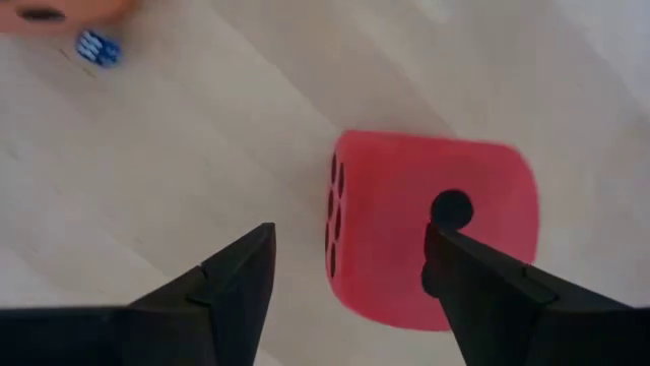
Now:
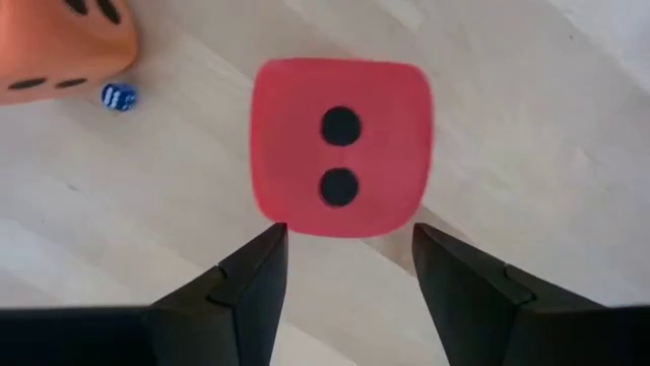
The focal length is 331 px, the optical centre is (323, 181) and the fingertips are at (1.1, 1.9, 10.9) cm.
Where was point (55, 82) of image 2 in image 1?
[20, 8]
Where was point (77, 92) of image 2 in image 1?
[48, 32]
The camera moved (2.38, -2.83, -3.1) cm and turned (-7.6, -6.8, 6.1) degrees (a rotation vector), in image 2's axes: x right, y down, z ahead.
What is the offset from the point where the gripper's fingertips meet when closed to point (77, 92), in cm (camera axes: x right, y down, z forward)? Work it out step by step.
Same point in image 1: (48, 32)
Lens distortion: small
Without the rotation = (48, 32) rotated by (7.6, 6.8, -6.1) degrees = (79, 20)
Shift in y = 20 − 92 = -72 px
Pixels from centre = 20 − 181 = -161 px
Depth = (focal length × move down − pixels from centre × move ahead) ÷ shift = (331 × (-2.83) − (-161) × (-3.1)) ÷ (-72) = (-936.73 − 499.1) ÷ (-72) = -1435.83 ÷ (-72) = 19.9 cm
Right of the camera ≈ -15.0 cm
Down from the camera ≈ -5.5 cm
From the fingertips = (right, down, depth) − fingertips = (-15.0, -5.5, 19.9) − (1.1, 1.9, 10.9) = (-16.1, -7.4, 9.0) cm
If I closed now, would that point be between the fingertips? no
